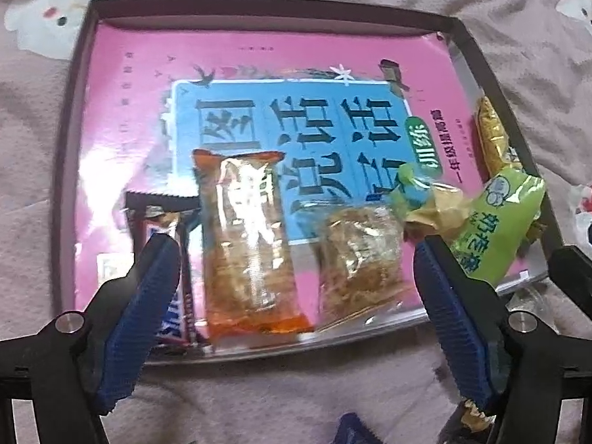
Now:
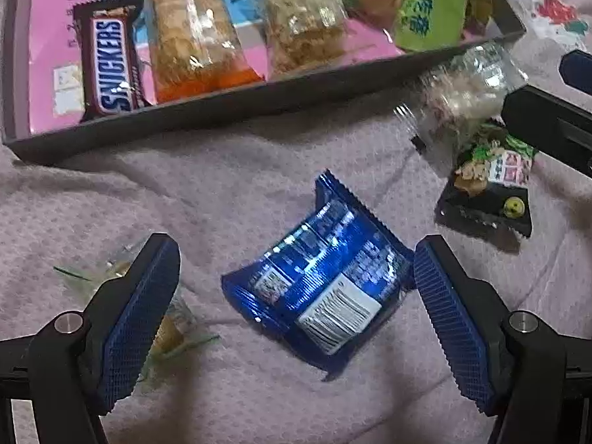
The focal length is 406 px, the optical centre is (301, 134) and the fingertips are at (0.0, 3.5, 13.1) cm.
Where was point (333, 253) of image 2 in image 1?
out of view
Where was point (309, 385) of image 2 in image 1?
out of view
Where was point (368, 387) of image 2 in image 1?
out of view
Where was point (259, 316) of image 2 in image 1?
out of view
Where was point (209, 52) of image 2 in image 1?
[264, 296]
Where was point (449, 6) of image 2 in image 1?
[504, 247]
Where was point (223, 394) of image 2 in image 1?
out of view
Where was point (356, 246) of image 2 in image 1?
out of view
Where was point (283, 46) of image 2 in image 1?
[338, 292]
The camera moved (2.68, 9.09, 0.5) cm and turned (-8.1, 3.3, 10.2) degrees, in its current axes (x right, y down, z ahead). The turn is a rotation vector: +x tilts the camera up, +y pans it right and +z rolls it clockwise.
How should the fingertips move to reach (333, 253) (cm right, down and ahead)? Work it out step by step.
Same point in image 1: out of view, so can't triangulate
Estimated depth ≈ 15.8 cm
Right of the camera ≈ 1.3 cm
Down from the camera ≈ 4.8 cm
Offset = (right, down, depth) - fingertips = (1.3, 4.8, 15.8) - (0.0, 3.5, 13.1) = (1.3, 1.3, 2.7) cm
Between the fingers? no
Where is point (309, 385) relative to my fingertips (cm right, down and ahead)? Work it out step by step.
Same point in image 1: out of view, so can't triangulate
Estimated depth ≈ 14.7 cm
Right of the camera ≈ 0.4 cm
Down from the camera ≈ 10.5 cm
Offset = (right, down, depth) - fingertips = (0.4, 10.5, 14.7) - (0.0, 3.5, 13.1) = (0.4, 7.0, 1.6) cm
Between the fingers? no
